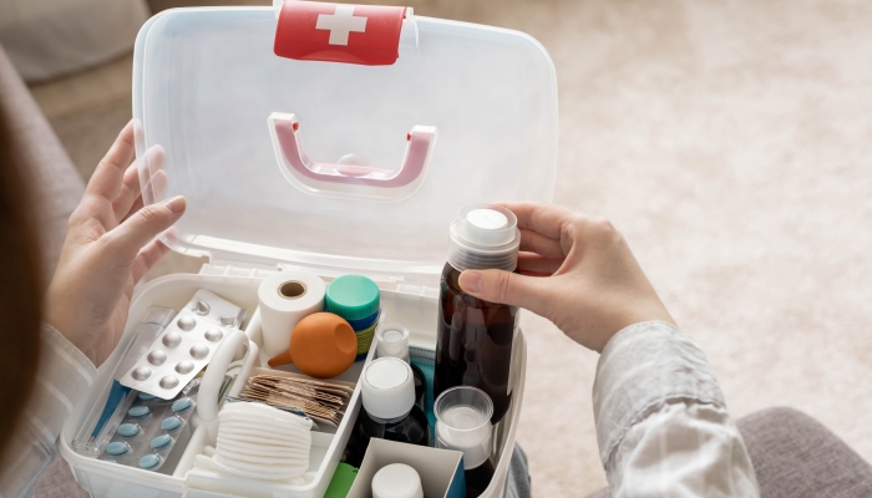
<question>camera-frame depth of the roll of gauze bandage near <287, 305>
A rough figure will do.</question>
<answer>Close to 81cm.</answer>
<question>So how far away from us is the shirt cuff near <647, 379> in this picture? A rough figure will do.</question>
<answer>Its depth is about 70cm.</answer>
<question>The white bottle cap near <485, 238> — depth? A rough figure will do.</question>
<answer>I'd say 73cm.</answer>
